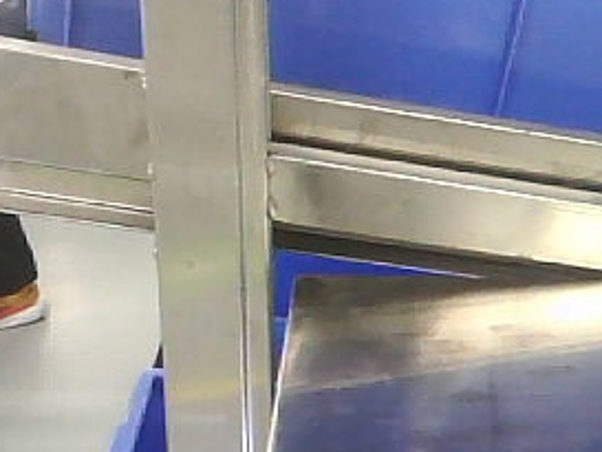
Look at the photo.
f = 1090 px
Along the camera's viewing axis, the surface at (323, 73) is 685 millimeters out.
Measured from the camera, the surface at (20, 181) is 681 millimeters away.
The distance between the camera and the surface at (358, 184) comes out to 601 millimeters.
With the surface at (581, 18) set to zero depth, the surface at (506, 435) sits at -192 millimeters.
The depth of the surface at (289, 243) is 647 millimeters.
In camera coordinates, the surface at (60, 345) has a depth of 2328 millimeters.
